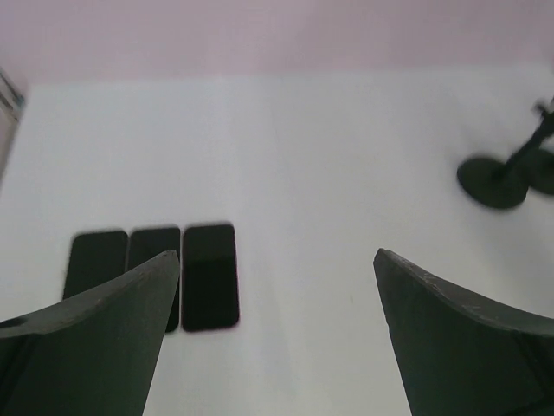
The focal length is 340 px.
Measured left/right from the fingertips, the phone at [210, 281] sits 0.090 m to the left.
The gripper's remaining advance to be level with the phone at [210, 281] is 0.133 m.
